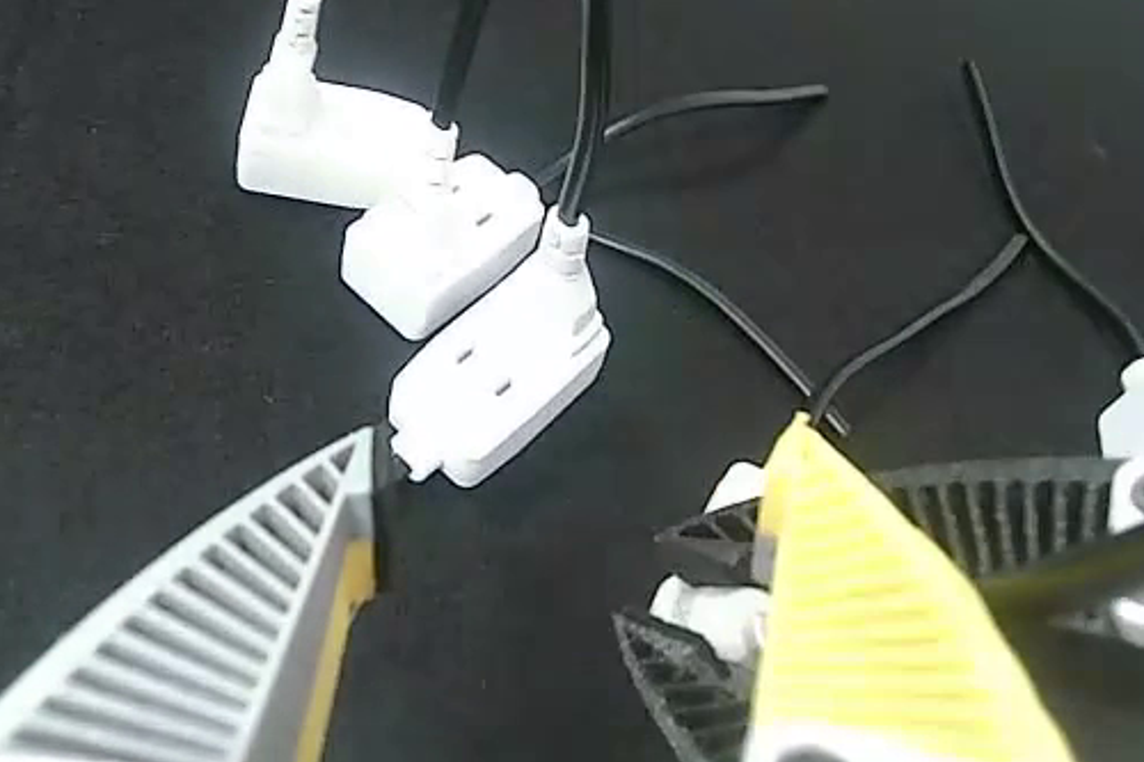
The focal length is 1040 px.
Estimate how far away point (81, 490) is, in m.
0.221
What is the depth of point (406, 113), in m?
0.278
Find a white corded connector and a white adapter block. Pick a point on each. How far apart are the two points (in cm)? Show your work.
White corded connector: pixel (511, 364), depth ≈ 23.1 cm
White adapter block: pixel (433, 245), depth ≈ 24.8 cm
Gap in the image plane ≈ 3.2 cm
Depth gap = 24.8 - 23.1 = 1.7 cm
Straight-line distance = √(gap in the image plane² + depth gap²) = √(3.2² + 1.7²) = 3.6 cm
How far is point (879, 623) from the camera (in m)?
0.089
